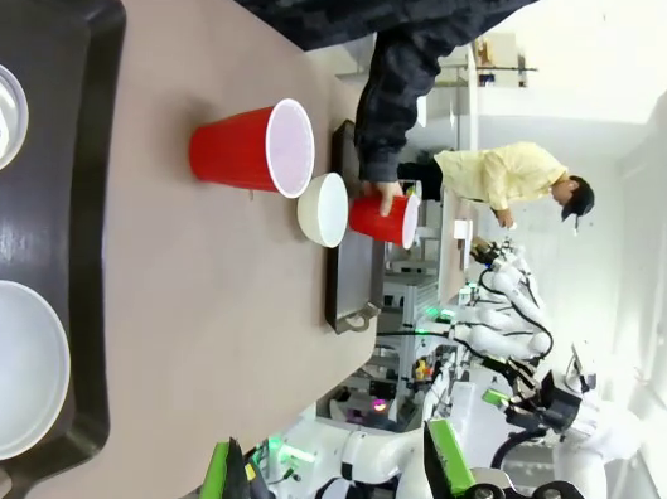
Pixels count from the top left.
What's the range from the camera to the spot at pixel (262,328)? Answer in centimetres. 61.5 centimetres
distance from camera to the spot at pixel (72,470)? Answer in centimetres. 31.7 centimetres
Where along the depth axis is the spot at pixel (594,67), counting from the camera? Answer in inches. 146.8 inches
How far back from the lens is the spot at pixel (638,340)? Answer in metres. 3.346 metres
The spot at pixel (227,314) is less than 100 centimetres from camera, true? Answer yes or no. Yes
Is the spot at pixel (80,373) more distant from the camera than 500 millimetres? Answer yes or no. No
